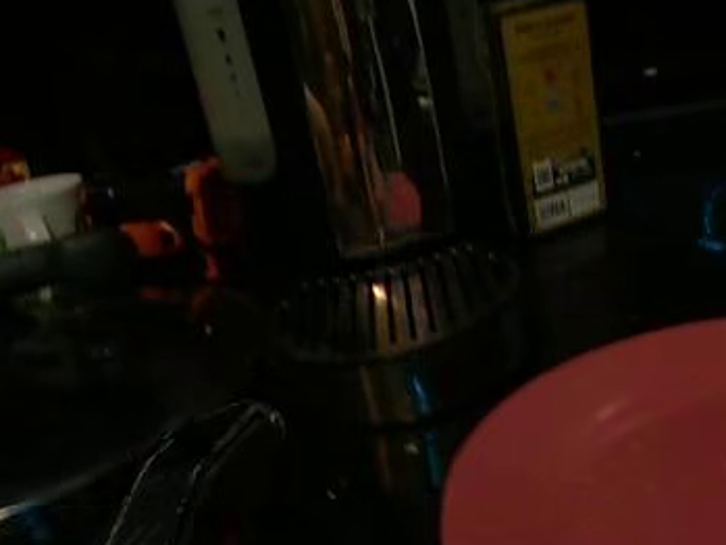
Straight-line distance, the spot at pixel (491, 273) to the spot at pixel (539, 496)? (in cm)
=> approx. 16.6 cm
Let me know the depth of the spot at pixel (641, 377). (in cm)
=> approx. 31.8 cm
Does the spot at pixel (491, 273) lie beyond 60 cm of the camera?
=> no
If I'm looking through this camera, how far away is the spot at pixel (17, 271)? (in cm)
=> approx. 48.1 cm
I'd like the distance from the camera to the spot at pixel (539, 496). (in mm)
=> approx. 263 mm
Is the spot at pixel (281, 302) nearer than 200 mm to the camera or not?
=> no
